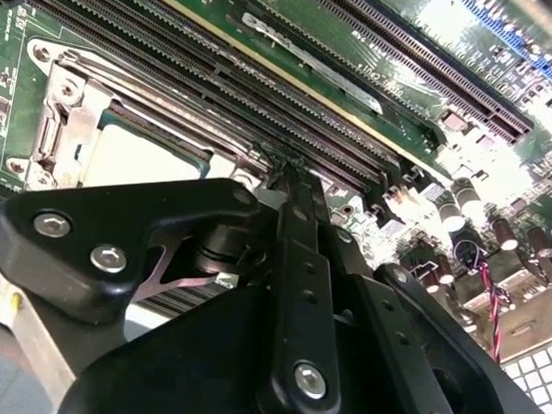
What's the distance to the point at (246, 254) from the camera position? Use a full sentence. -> The scene depth at the point at (246, 254) is 0.11 meters.
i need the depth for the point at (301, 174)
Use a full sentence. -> From the viewpoint of this photo, the point at (301, 174) is 0.15 meters away.
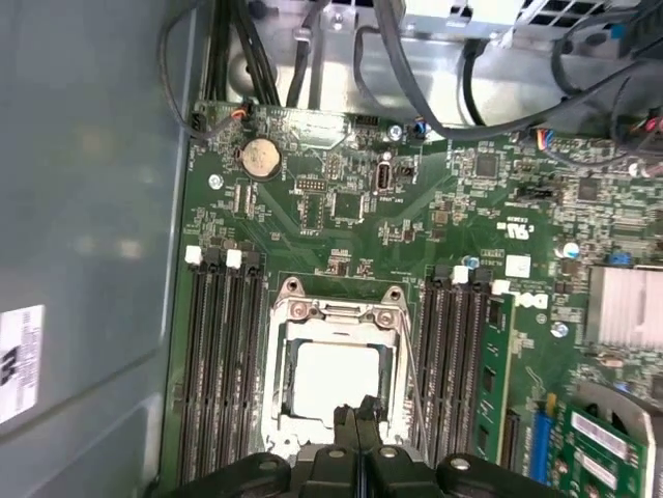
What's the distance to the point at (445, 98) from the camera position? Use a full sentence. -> The scene depth at the point at (445, 98) is 0.24 meters.
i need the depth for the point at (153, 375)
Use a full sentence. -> From the viewpoint of this photo, the point at (153, 375) is 0.21 meters away.
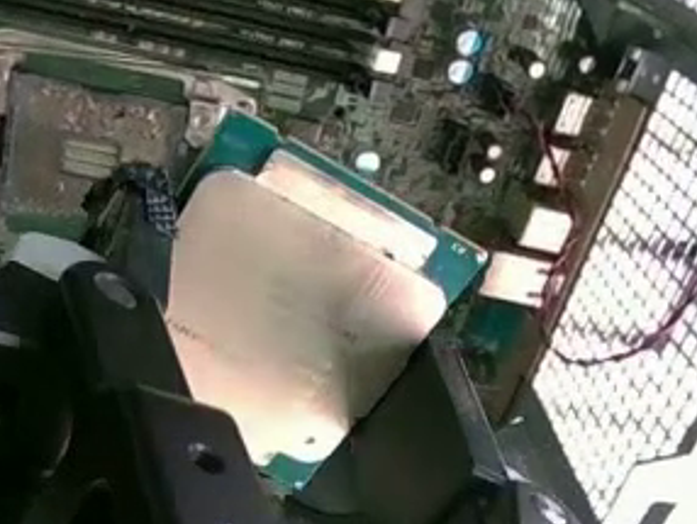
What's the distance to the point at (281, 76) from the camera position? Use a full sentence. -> The scene depth at the point at (281, 76) is 0.33 meters.
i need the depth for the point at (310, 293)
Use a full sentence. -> From the viewpoint of this photo, the point at (310, 293) is 0.15 meters away.
